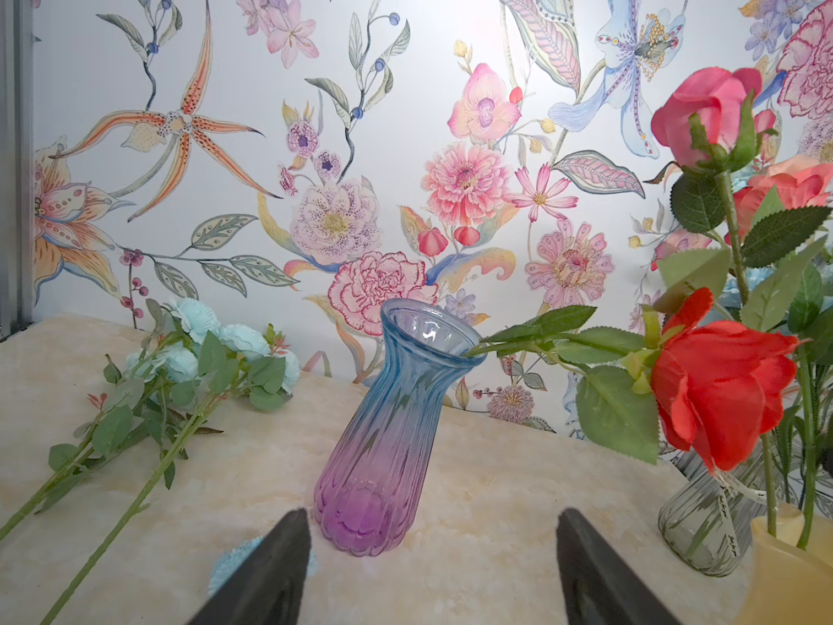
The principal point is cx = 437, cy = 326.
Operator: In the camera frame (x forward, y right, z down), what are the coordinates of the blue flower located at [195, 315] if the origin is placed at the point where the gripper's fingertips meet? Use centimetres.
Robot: (31.9, -26.7, -5.8)
